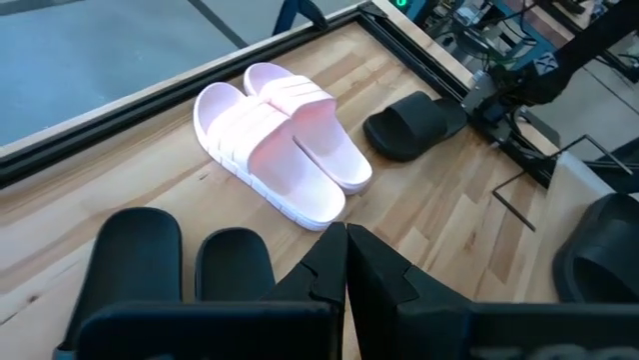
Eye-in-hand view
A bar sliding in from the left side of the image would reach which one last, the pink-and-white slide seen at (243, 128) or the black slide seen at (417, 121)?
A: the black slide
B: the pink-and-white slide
A

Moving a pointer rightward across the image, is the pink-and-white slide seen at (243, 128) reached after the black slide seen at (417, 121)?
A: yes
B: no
B

